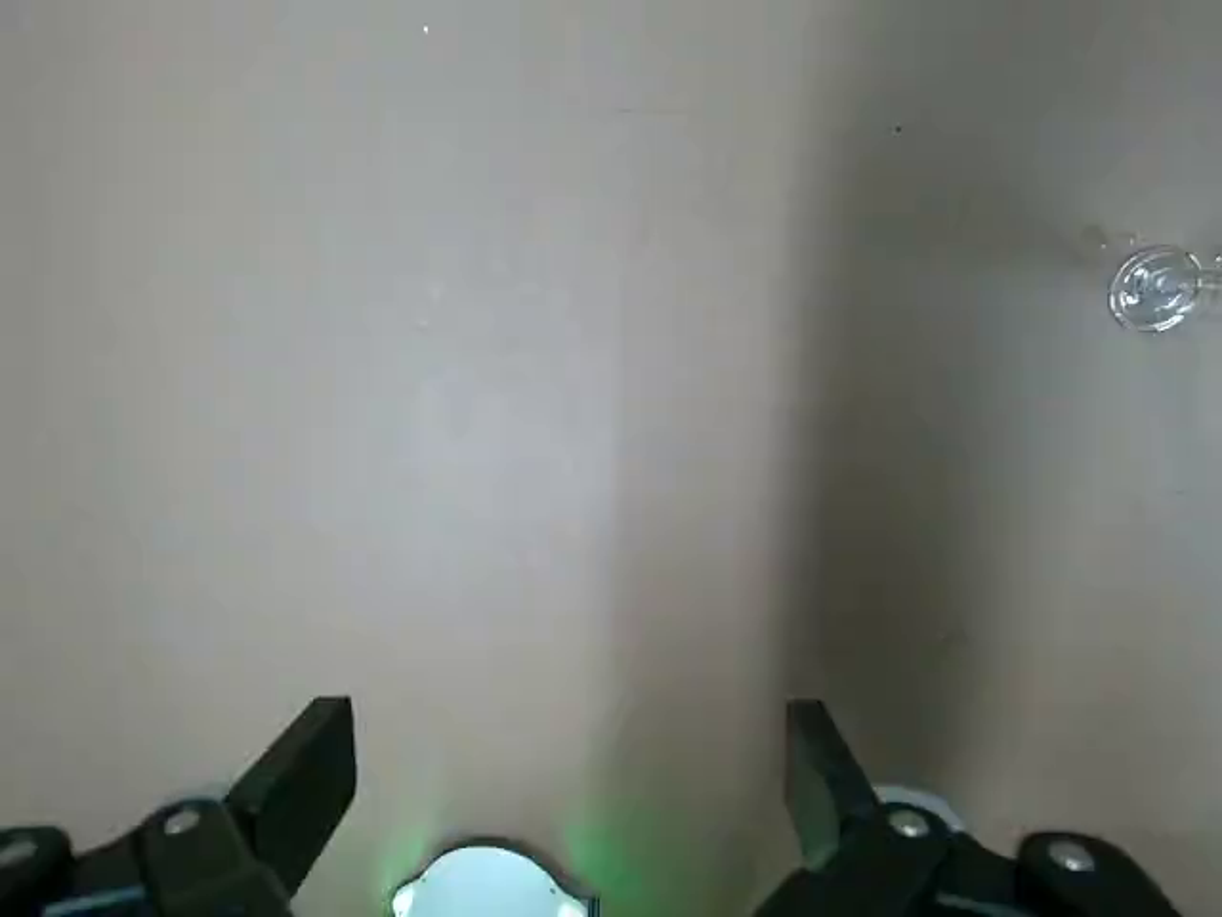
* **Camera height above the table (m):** 0.56
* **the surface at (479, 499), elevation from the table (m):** 0.00
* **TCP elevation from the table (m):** 0.43
